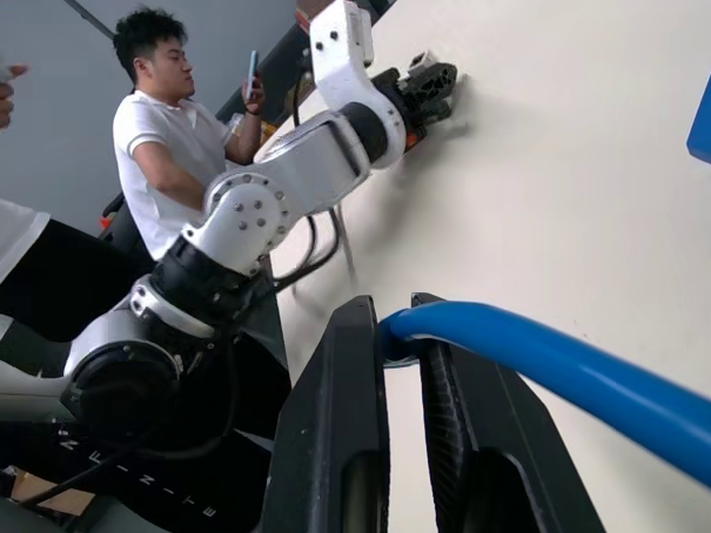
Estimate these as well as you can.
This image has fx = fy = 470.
1. Guess how far point (272, 284) is from the lens. Measure in mm. No need to be exact. Leave out the unit.
346
2. How far is point (414, 211) from where the picture was taken? Measure in mm. No need to be exact. Leave out the unit.
352
3. what depth is point (471, 88) at
Measure in mm. No need to be exact. Leave out the unit.
385
4. Which lies at the greater depth: point (463, 399) or point (355, 156)?
point (355, 156)
5. Is distance camera to point (540, 449) smaller than 100 millimeters? Reply YES or NO.
YES
6. Find the distance between point (326, 200) and the camera. Measure in mm. No need to be exact. Leave out the unit.
320
